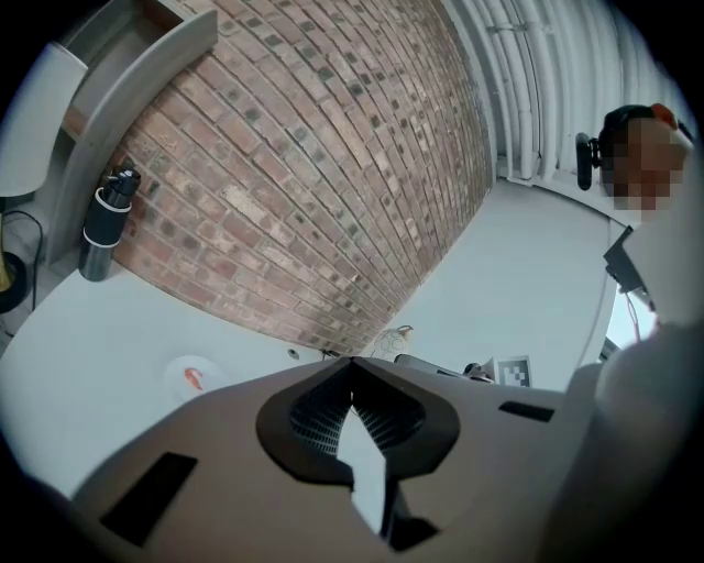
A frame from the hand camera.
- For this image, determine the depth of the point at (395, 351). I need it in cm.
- Looking through the camera, the point at (395, 351) is about 55.3 cm away.
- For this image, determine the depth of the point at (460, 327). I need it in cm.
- Looking through the camera, the point at (460, 327) is about 87.3 cm away.
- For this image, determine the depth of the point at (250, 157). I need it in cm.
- Looking through the camera, the point at (250, 157) is about 31.7 cm away.
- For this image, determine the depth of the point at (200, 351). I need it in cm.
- Looking through the camera, the point at (200, 351) is about 32.1 cm away.
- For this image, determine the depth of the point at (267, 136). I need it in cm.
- Looking through the camera, the point at (267, 136) is about 31.2 cm away.
